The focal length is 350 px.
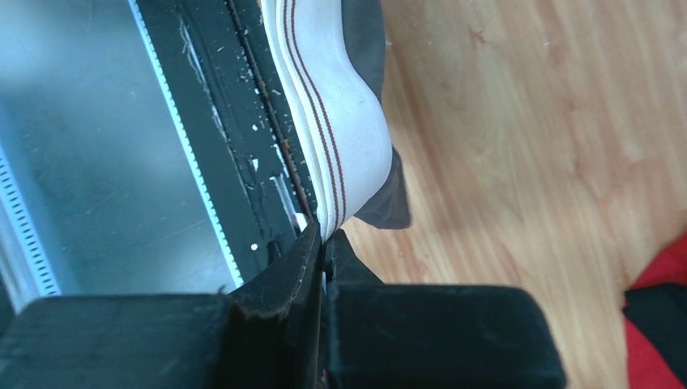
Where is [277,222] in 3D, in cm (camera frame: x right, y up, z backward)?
(-7.7, -3.7, -43.1)

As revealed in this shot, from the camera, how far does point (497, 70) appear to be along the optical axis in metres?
0.337

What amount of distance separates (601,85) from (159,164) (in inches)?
20.17

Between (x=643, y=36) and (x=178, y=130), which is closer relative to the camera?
(x=643, y=36)

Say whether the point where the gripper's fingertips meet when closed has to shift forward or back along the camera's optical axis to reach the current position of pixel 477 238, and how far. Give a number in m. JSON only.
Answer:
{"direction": "forward", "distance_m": 0.216}

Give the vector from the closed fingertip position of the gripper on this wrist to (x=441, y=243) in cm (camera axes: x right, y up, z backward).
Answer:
(11.6, -3.7, -22.7)

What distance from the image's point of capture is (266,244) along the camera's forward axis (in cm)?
43.7

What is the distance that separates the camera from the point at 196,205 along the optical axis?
0.462 meters

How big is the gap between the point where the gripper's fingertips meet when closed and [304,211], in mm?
278

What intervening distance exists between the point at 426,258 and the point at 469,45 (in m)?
0.224

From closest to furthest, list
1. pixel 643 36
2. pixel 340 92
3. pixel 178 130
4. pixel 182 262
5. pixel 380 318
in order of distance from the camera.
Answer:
pixel 380 318 < pixel 340 92 < pixel 643 36 < pixel 178 130 < pixel 182 262

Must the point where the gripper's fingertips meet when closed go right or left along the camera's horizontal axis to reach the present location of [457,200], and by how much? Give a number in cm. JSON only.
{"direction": "right", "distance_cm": 12.9}

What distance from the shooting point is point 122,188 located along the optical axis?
49.5cm

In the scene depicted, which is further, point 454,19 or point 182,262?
point 182,262

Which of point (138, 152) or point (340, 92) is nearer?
point (340, 92)

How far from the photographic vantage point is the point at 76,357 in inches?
1.19

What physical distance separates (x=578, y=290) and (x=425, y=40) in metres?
0.294

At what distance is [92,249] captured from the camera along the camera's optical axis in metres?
0.530

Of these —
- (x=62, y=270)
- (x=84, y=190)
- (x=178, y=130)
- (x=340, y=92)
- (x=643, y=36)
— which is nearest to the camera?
(x=340, y=92)

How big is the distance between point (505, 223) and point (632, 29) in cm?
20.2

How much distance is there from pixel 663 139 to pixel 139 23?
590mm

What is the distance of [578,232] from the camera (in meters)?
0.336

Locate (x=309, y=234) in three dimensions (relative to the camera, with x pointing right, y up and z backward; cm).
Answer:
(-1.2, -1.6, -13.3)

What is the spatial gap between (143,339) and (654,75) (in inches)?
16.34

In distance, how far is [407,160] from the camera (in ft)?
1.233

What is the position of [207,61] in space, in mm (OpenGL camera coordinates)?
(-163, 162, -428)

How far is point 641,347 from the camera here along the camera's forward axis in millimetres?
330
